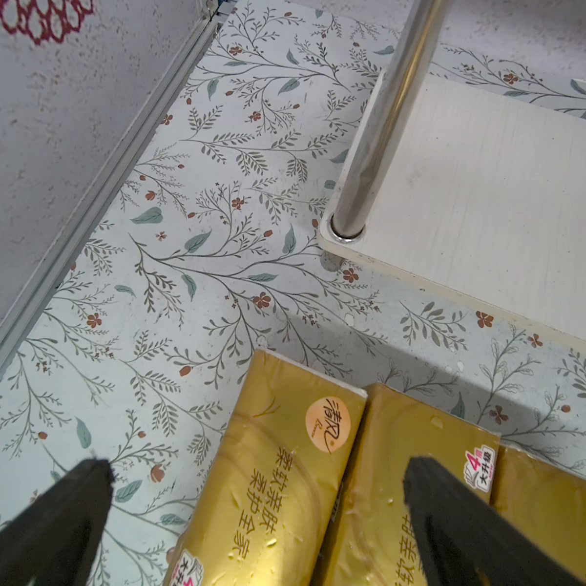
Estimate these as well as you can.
[request] Which way should you move, and how far in each direction, so you point directly at the outermost gold pack at (251,540)?
[reply] left by 0.8 cm, then down by 11.7 cm
[request] In the approach direction, what's the distance between the fingertips and the outermost gold pack at (251,540)?
[reply] approximately 4.5 cm
